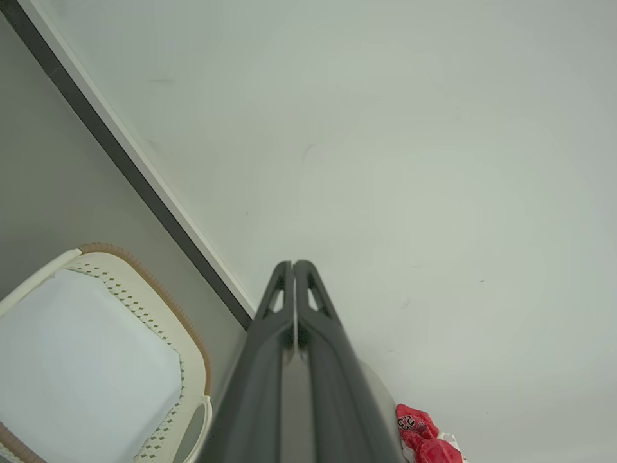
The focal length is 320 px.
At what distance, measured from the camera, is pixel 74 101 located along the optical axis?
556 millimetres

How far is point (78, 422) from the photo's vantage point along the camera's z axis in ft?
1.172

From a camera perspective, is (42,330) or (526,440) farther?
(526,440)

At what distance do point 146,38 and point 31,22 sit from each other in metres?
0.206

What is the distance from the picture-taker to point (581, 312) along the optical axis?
70.3cm

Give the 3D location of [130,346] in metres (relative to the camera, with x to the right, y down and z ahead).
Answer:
(-0.270, 0.174, 0.449)

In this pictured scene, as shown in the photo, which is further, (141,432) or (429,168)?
(429,168)

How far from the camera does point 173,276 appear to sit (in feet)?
2.233

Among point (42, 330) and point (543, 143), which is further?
point (543, 143)

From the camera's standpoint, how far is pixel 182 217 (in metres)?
0.672

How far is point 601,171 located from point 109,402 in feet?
2.783

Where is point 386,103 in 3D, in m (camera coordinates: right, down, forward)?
(0.126, -0.206, 0.522)

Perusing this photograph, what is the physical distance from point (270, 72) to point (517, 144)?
0.420 m

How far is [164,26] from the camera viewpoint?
48.7 cm

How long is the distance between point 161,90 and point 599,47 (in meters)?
0.672

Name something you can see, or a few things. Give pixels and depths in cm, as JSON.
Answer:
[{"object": "jersey", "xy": [428, 440], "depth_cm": 60.4}]

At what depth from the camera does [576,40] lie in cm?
45.1

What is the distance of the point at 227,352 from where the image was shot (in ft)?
2.513
